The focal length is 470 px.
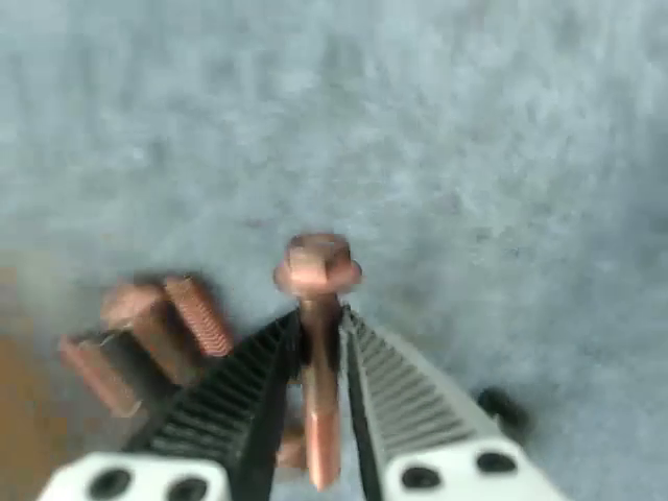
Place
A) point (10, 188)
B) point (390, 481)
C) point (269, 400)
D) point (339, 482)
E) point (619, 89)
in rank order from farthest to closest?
point (339, 482), point (10, 188), point (619, 89), point (269, 400), point (390, 481)

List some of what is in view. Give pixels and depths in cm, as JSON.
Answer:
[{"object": "carpet", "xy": [470, 126], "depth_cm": 12.8}, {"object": "bolt", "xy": [318, 273], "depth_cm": 10.4}]

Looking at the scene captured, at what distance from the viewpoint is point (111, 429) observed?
0.17 m

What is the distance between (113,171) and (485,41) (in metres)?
0.11

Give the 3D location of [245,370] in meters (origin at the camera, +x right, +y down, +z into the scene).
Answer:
(-0.019, 0.025, 0.099)

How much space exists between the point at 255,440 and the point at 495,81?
0.341 feet

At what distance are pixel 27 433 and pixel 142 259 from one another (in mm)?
73

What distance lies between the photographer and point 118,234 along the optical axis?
148 millimetres

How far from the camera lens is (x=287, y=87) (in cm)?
12.9

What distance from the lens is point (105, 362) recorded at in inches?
6.12

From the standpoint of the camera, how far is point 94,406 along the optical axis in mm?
172

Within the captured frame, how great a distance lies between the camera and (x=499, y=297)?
14.3 centimetres

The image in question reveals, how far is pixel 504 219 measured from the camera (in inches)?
5.34

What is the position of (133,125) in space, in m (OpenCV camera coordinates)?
(-0.058, -0.036, 0.136)

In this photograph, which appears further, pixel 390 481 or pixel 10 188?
pixel 10 188

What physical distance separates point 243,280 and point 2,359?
0.276 feet

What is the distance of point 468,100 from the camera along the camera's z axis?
0.413 feet

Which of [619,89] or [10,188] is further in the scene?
[10,188]
